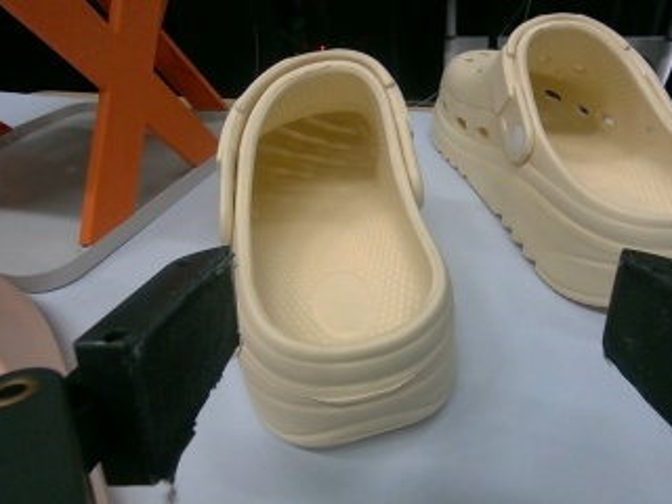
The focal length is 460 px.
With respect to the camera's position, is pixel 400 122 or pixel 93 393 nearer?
pixel 93 393

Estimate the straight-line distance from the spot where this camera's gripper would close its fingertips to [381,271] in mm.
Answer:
83

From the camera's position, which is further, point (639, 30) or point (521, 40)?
point (639, 30)

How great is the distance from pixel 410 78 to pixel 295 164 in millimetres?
1615

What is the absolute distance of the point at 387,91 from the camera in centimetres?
21.6

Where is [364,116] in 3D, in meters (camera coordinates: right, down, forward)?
(0.017, -0.080, 0.267)

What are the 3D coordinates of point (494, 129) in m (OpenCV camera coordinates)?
(0.096, -0.075, 0.270)

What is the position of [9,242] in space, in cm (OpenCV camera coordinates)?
(-20.6, -0.6, 30.7)

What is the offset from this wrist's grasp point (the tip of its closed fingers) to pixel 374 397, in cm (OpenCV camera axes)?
(-0.6, 3.9, 2.9)

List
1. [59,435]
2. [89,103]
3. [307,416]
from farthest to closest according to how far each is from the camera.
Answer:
[89,103]
[307,416]
[59,435]

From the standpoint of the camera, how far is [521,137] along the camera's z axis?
231 mm

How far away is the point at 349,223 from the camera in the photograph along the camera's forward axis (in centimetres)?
23.2

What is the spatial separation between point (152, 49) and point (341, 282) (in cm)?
20.8

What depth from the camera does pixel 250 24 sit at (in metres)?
1.571

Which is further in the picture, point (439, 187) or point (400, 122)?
point (439, 187)

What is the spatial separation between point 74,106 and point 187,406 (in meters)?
0.529

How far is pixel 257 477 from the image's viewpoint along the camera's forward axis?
0.162m

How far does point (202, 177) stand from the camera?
14.07 inches

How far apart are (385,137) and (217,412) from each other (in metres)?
0.139

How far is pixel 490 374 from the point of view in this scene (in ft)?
0.605

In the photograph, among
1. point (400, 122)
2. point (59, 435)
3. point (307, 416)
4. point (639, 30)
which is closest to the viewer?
point (59, 435)

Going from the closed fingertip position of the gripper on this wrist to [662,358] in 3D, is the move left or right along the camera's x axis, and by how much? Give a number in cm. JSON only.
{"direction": "right", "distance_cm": 4.0}

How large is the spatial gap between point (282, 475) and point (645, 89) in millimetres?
263

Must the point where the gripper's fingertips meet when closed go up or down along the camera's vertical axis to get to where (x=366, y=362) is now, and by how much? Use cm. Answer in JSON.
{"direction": "down", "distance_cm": 2.6}

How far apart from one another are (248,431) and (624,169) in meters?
0.241

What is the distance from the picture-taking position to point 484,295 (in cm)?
22.4

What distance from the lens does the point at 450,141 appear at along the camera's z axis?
1.093 feet
